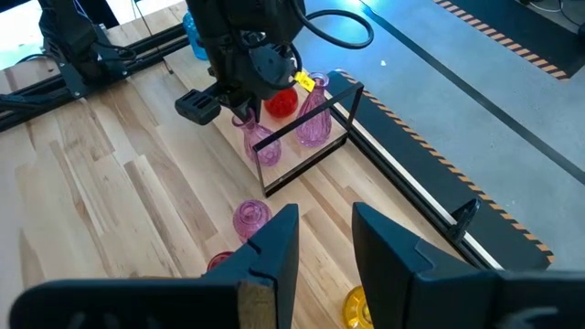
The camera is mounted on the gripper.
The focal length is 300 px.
Q: In gripper coordinates, how is the ribbed pink vase at x=252, y=215 offset from the fingertips?
A: Left 7.8 centimeters / down 16.2 centimeters / forward 27.8 centimeters
